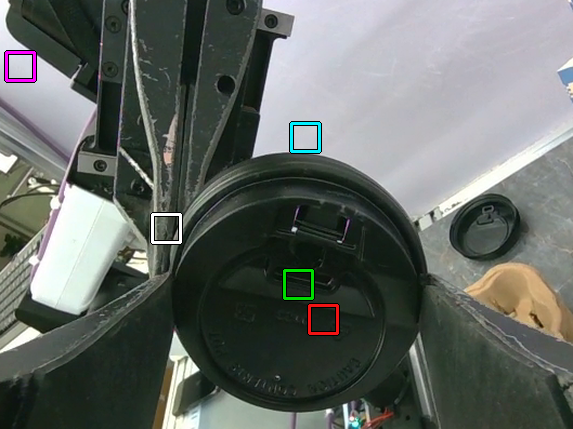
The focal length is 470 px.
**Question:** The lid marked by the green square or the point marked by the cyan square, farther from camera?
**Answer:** point marked by the cyan square

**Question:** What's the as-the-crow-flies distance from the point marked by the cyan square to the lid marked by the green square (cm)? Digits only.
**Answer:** 59.3

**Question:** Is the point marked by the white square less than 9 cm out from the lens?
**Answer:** No.

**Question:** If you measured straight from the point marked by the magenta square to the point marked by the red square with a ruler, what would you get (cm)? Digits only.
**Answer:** 66.9

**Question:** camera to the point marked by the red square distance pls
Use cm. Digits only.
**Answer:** 14.9

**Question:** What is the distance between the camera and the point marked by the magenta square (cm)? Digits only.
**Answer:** 65.1

